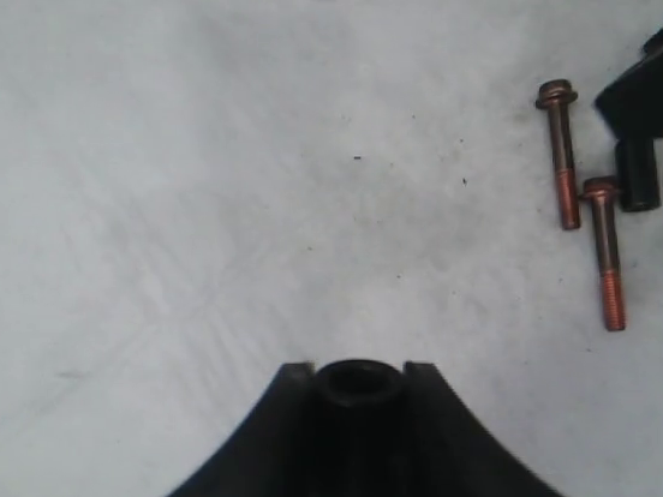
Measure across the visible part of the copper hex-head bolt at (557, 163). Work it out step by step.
Real size: about 6.7 cm
Edges: (556, 79), (559, 216)
Apparent size = sqrt((559 - 556)^2 + (216 - 79)^2) = 137 px
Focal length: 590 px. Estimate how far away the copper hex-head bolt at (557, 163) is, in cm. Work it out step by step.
Distance from the camera = focal length * real size / apparent size = 590 * 6.7 / 137 = 28.9 cm
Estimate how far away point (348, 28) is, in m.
0.311
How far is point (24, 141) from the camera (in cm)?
29.7
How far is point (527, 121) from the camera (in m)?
0.306
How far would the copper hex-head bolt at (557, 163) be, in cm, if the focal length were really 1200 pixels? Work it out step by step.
Distance from the camera = focal length * real size / apparent size = 1200 * 6.7 / 137 = 58.7 cm
